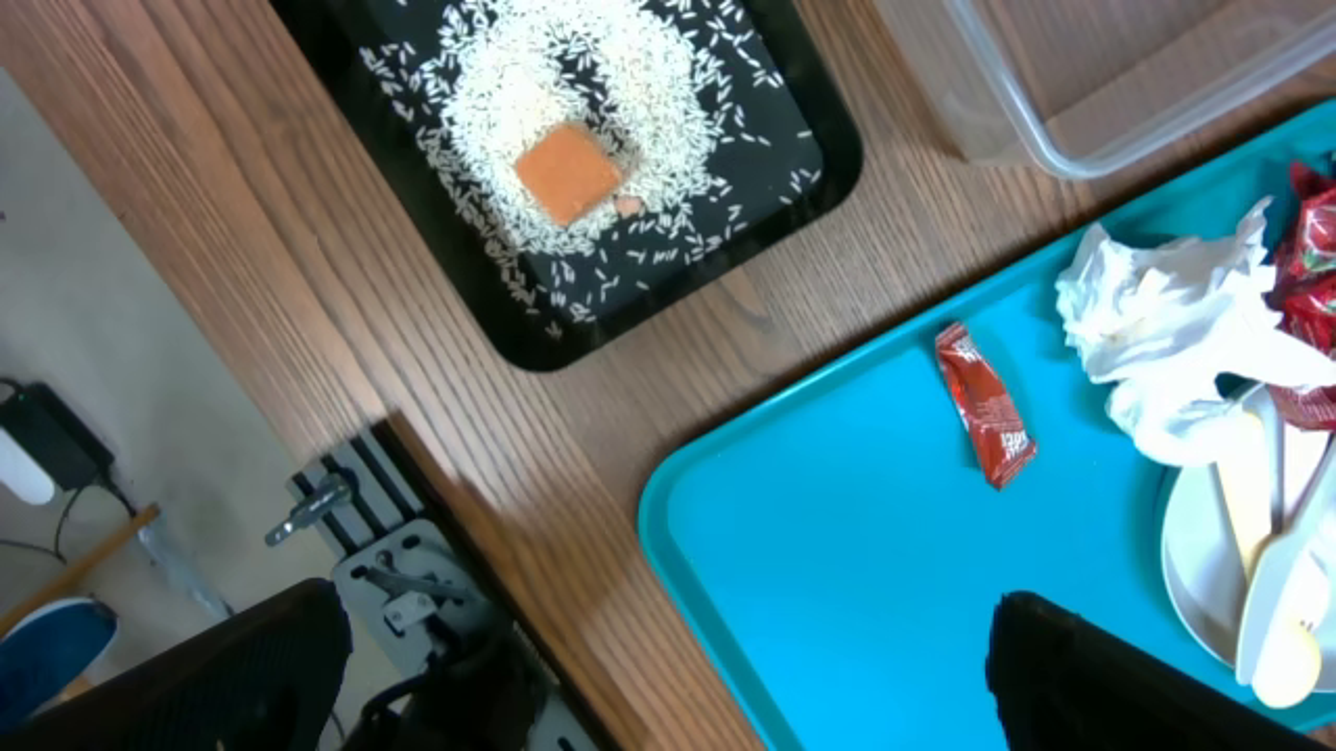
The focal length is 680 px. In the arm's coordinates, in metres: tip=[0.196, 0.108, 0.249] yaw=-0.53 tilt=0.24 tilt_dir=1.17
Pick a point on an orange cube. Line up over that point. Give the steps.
Orange cube: at (568, 170)
Spot straight below the gripper: (685, 335)
Error right in the picture ~ -0.054 m
Error up in the picture ~ 0.080 m
Picture right, in the arm's axes = (cos(yaw), sin(yaw)) = (cos(-0.53), sin(-0.53)) = (0.863, -0.506)
Picture up, in the arm's axes = (-sin(yaw), cos(yaw)) = (0.506, 0.863)
Move = error right * picture right + error up * picture up = -0.054 * (0.863, -0.506) + 0.080 * (0.506, 0.863) = (-0.006, 0.096) m
Target = tip + move = (0.196, 0.108) + (-0.006, 0.096) = (0.190, 0.204) m
Length of the move = sqrt((-0.006)**2 + 0.096**2) = 0.096 m
Lined up to begin with (within 0.02 m)? 0.096 >= 0.02, so no
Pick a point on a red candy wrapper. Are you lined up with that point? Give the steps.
Red candy wrapper: at (1005, 447)
Spot straight below the gripper: (685, 335)
Error right in the picture ~ 0.157 m
Error up in the picture ~ -0.050 m
Picture right, in the arm's axes = (cos(yaw), sin(yaw)) = (cos(-0.53), sin(-0.53)) = (0.863, -0.506)
Picture up, in the arm's axes = (-sin(yaw), cos(yaw)) = (0.506, 0.863)
Move = error right * picture right + error up * picture up = 0.157 * (0.863, -0.506) + (-0.050) * (0.506, 0.863) = (0.110, -0.123) m
Target = tip + move = (0.196, 0.108) + (0.110, -0.123) = (0.306, -0.015) m
Length of the move = sqrt(0.110**2 + (-0.123)**2) = 0.165 m
Lined up (within 0.02 m)? 0.165 >= 0.02, so no
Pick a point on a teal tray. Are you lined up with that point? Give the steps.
Teal tray: at (838, 543)
Spot straight below the gripper: (685, 335)
Error right in the picture ~ 0.083 m
Error up in the picture ~ -0.111 m
Picture right, in the arm's axes = (cos(yaw), sin(yaw)) = (cos(-0.53), sin(-0.53)) = (0.863, -0.506)
Picture up, in the arm's axes = (-sin(yaw), cos(yaw)) = (0.506, 0.863)
Move = error right * picture right + error up * picture up = 0.083 * (0.863, -0.506) + (-0.111) * (0.506, 0.863) = (0.015, -0.138) m
Target = tip + move = (0.196, 0.108) + (0.015, -0.138) = (0.211, -0.030) m
Length of the move = sqrt(0.015**2 + (-0.138)**2) = 0.139 m
Lined up (within 0.02 m)? 0.139 >= 0.02, so no
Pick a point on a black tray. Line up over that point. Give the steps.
Black tray: at (683, 274)
Spot straight below the gripper: (685, 335)
Error right in the picture ~ -0.002 m
Error up in the picture ~ 0.031 m
Picture right, in the arm's axes = (cos(yaw), sin(yaw)) = (cos(-0.53), sin(-0.53)) = (0.863, -0.506)
Picture up, in the arm's axes = (-sin(yaw), cos(yaw)) = (0.506, 0.863)
Move = error right * picture right + error up * picture up = -0.002 * (0.863, -0.506) + 0.031 * (0.506, 0.863) = (0.014, 0.028) m
Target = tip + move = (0.196, 0.108) + (0.014, 0.028) = (0.210, 0.136) m
Length of the move = sqrt(0.014**2 + 0.028**2) = 0.031 m
Lined up to begin with (within 0.02 m)? 0.031 >= 0.02, so no
